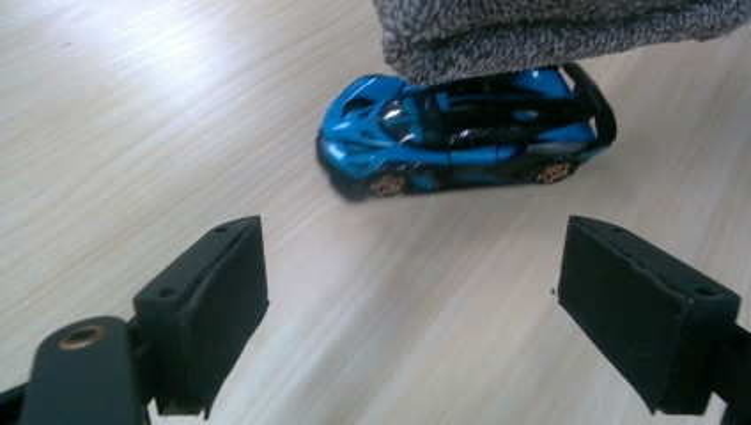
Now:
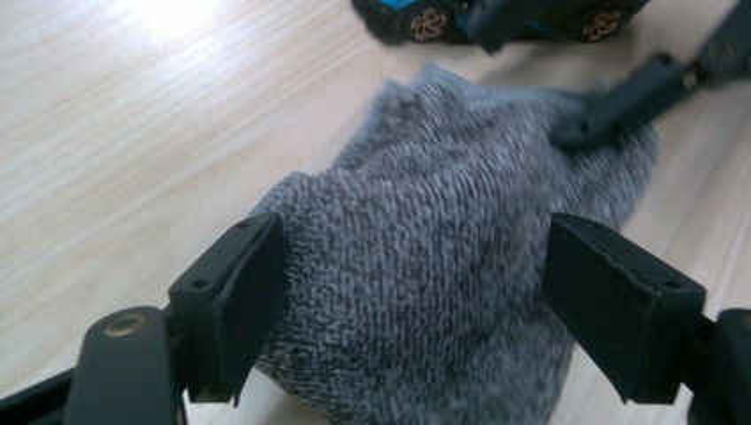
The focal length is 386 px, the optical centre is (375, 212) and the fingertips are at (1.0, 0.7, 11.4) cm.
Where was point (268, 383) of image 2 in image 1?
out of view
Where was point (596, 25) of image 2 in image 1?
[548, 172]
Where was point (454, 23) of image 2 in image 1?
[412, 182]
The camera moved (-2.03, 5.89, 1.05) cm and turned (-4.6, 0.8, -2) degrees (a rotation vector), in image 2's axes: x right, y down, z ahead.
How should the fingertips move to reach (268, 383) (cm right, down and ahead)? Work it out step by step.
Match in image 1: out of view, so can't triangulate
Depth by eye ≈ 11.5 cm
Right of the camera = (x - centre x) * depth / focal length = (268 - 375) * 11.5 / 386 = -3.2 cm
Down from the camera = (y - centre y) * depth / focal length = (383 - 212) * 11.5 / 386 = 5.1 cm
From the fingertips = (right, down, depth) - fingertips = (-3.2, 5.1, 11.5) - (1.0, 0.7, 11.4) = (-4.2, 4.4, 0.1) cm
Would the fingertips close on that exact spot? no
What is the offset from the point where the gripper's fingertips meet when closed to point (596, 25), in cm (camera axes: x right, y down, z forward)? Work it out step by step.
Match in image 1: (548, 172)
Lens distortion: small
Corrected for the turn = (548, 172) rotated by (4.6, -0.8, 2) degrees = (545, 147)
Disparity in y = 147 - 25 = 122 px
Pixels from centre = 147 - 212 = -65 px
Depth = (focal length * move down - pixels from centre * move ahead) / disparity = (386 * 5.89 - (-65) * 1.05) / 122 = (2273.54 - (-68.25)) / 122 = 2341.79 / 122 = 19.2 cm
Right of the camera = (x - centre x) * depth / focal length = (596 - 375) * 19.2 / 386 = 11.0 cm
Down from the camera = (y - centre y) * depth / focal length = (25 - 212) * 19.2 / 386 = -9.3 cm
From the fingertips = (right, down, depth) - fingertips = (11.0, -9.3, 19.2) - (1.0, 0.7, 11.4) = (10.0, -10.0, 7.8) cm
Would the fingertips close on that exact spot? no
